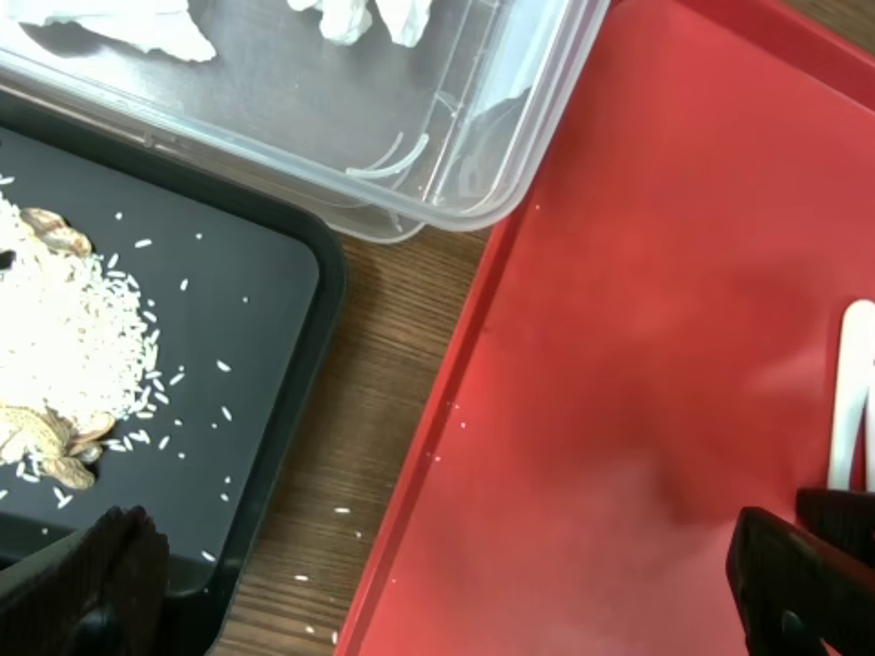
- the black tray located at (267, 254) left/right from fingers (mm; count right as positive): -76
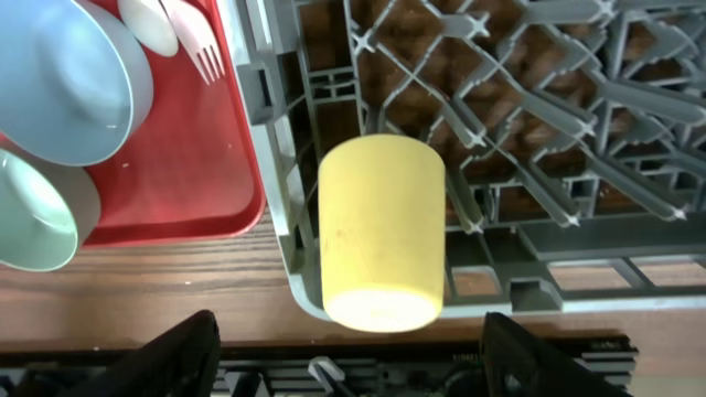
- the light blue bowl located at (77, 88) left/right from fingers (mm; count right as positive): -217
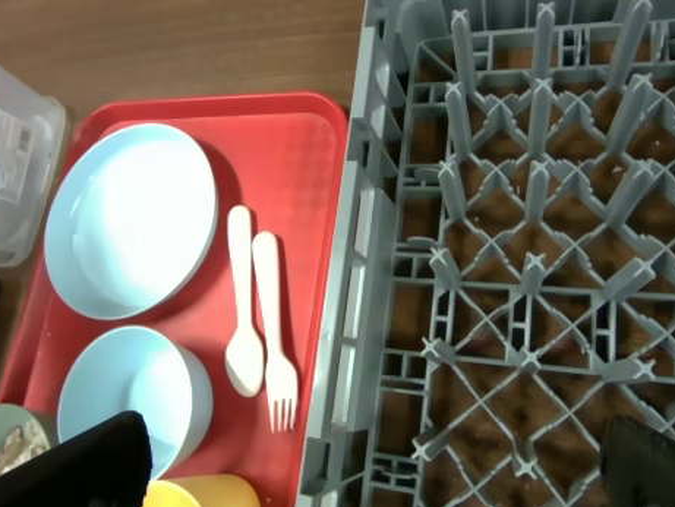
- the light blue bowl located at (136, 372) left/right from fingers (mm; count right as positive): -198
